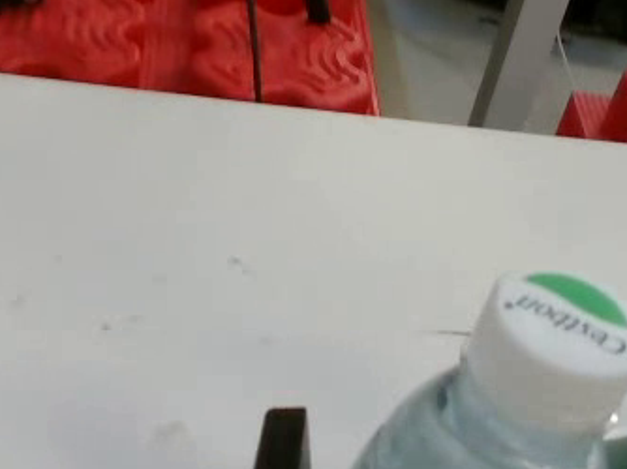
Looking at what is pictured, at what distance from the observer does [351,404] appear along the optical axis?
1.478ft

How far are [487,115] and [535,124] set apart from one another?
457 mm

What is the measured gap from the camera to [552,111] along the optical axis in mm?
1757

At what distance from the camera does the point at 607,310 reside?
0.714ft

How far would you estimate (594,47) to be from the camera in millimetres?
1934

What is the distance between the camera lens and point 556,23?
1.22 m

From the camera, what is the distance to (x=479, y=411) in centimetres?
22.3

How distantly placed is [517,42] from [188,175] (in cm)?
75.4

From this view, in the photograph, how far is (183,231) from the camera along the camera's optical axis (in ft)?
1.69

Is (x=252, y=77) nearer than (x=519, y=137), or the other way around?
(x=519, y=137)

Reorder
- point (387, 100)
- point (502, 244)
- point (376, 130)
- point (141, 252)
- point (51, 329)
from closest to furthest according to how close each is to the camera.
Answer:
1. point (51, 329)
2. point (141, 252)
3. point (502, 244)
4. point (376, 130)
5. point (387, 100)

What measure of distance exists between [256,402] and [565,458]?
0.762 ft

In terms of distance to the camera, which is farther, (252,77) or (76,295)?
(252,77)

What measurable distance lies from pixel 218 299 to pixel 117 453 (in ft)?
0.30

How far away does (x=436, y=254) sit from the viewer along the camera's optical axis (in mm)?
533

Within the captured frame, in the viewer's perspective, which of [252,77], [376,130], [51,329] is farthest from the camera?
[252,77]

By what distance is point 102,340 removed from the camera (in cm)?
45.5

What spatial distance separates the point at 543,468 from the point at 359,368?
9.63 inches

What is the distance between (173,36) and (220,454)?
454 mm

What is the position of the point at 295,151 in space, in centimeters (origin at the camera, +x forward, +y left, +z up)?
(57.8, 0.9, 4.3)

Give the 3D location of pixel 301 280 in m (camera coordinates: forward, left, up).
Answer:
(0.502, 0.005, -0.020)

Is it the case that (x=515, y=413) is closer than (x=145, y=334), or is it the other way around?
(x=515, y=413)

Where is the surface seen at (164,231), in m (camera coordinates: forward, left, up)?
(0.513, 0.067, 0.001)
